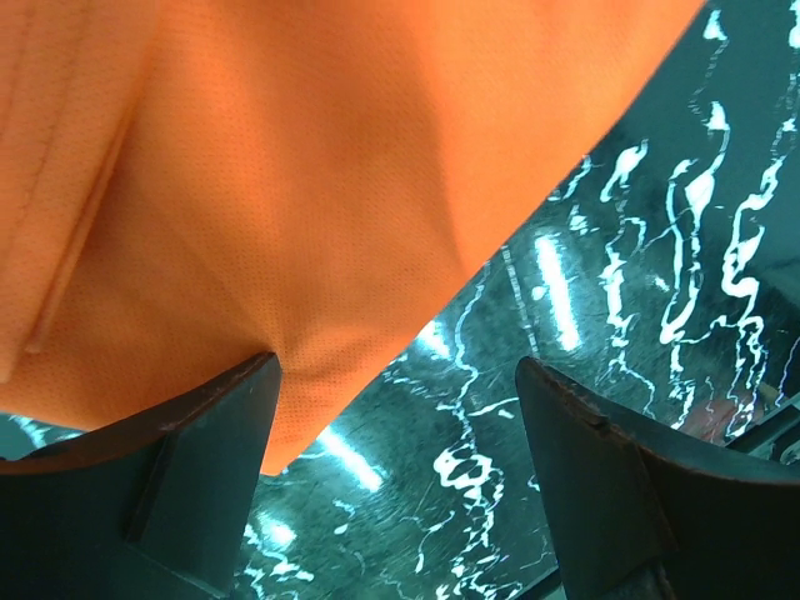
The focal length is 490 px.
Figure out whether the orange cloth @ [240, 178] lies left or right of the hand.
left

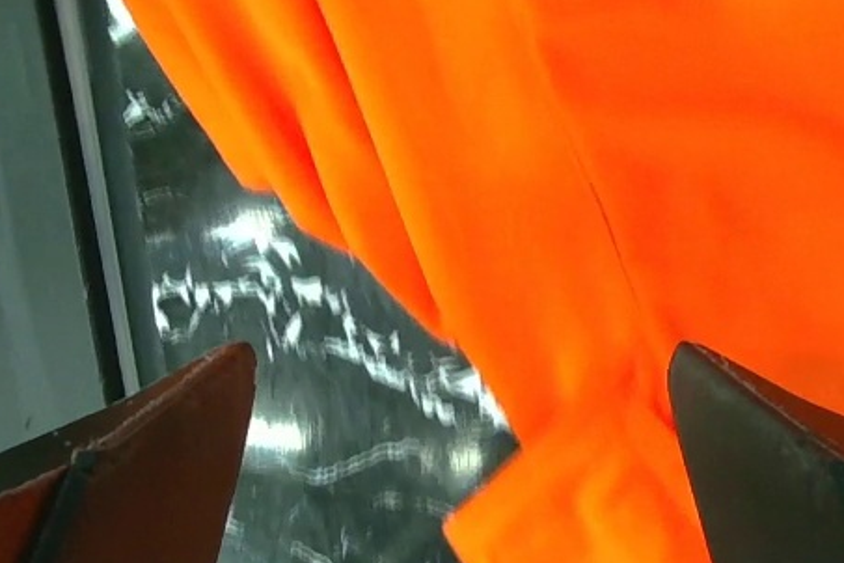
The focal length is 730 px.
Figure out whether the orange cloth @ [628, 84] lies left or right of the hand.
right

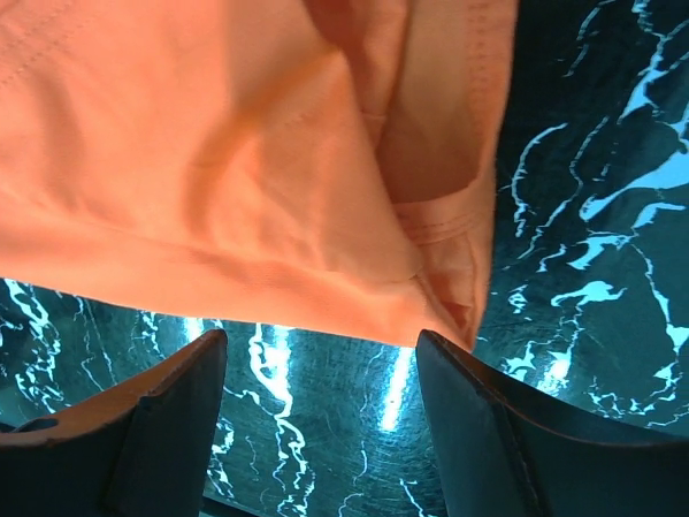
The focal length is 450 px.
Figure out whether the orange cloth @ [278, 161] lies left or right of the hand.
left

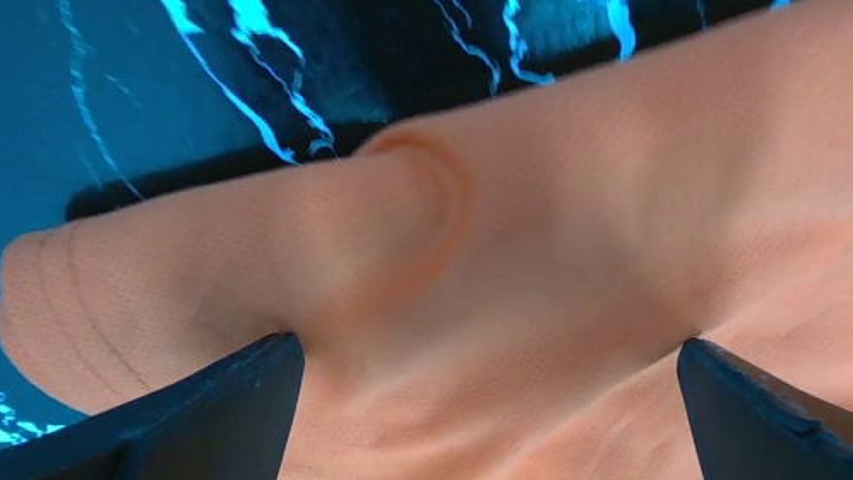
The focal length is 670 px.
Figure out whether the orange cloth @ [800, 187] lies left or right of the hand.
right

